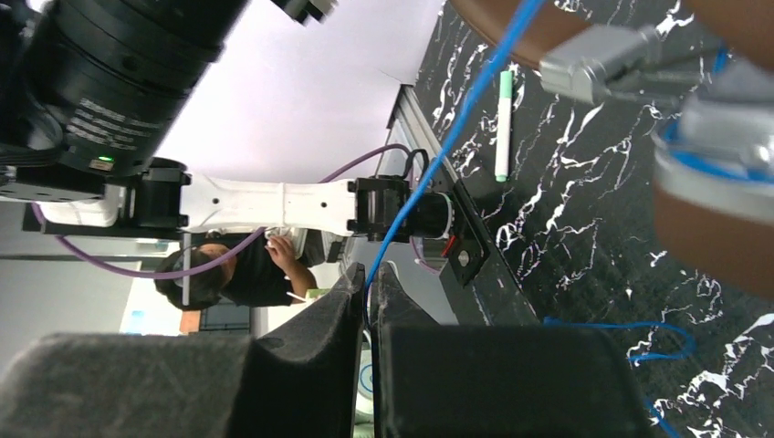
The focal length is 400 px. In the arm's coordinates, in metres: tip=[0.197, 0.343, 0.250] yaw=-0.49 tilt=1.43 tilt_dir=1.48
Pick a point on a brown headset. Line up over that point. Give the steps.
Brown headset: at (721, 242)
Spot straight below the gripper: (747, 288)
Error right in the image ≈ 0.083 m (measured in the arm's xy plane; from this camera angle, the point appears left of the landing spot)
Error up in the image ≈ -0.002 m
Image right, in the arm's axes = (cos(yaw), sin(yaw)) = (cos(-0.49), sin(-0.49)) = (0.882, -0.471)
Image up, in the arm's axes = (-sin(yaw), cos(yaw)) = (0.471, 0.882)
Move = error right × image right + error up × image up = 0.083 × (0.882, -0.471) + (-0.002) × (0.471, 0.882) = (0.072, -0.041) m
Target = tip + move = (0.197, 0.343) + (0.072, -0.041) = (0.269, 0.302) m
Distance to move = √(0.072² + (-0.041)²) = 0.083 m
Lined up before moving (within 0.02 m)? 0.083 ≥ 0.02, so no
